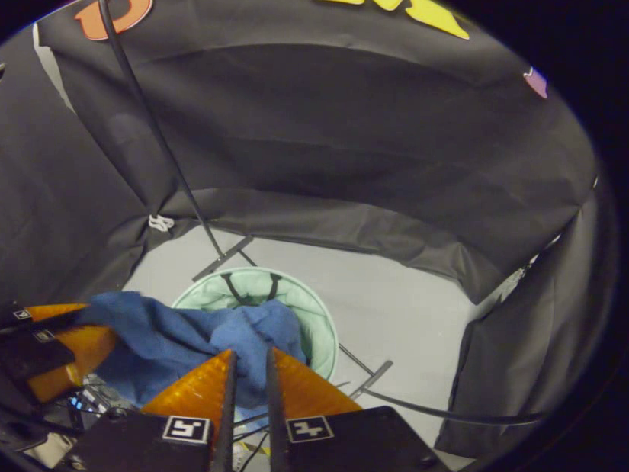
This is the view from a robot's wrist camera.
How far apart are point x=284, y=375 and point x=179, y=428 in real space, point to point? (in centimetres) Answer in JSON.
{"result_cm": 7.1}
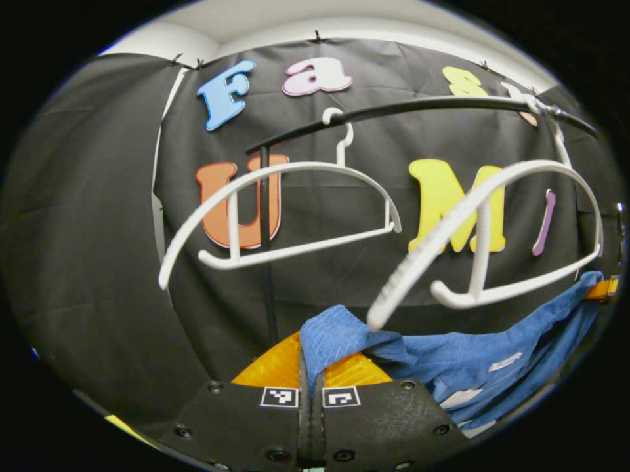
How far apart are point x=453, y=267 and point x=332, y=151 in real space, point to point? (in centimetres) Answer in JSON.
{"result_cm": 51.4}
